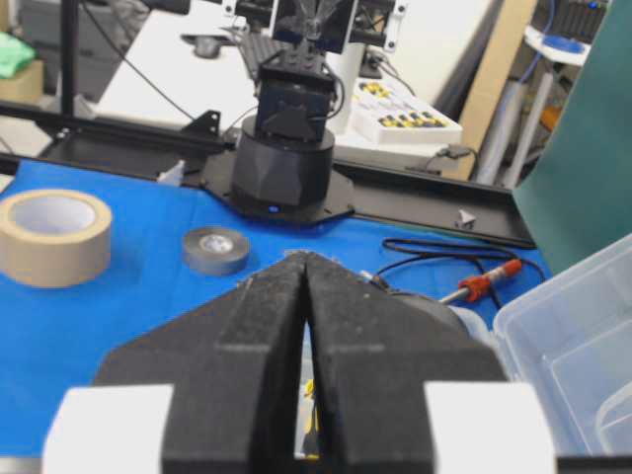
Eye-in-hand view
1. From where this photo was taken, how far away is pixel <413, 319>?
10.3 cm
2. does pixel <484, 282> exceed 30 cm in distance from the camera
Yes
3. From the camera, how far is pixel <410, 179>?
89.2 cm
4. Based on this photo, what's the distance between pixel <413, 319> and pixel <361, 321>?
0.8 cm
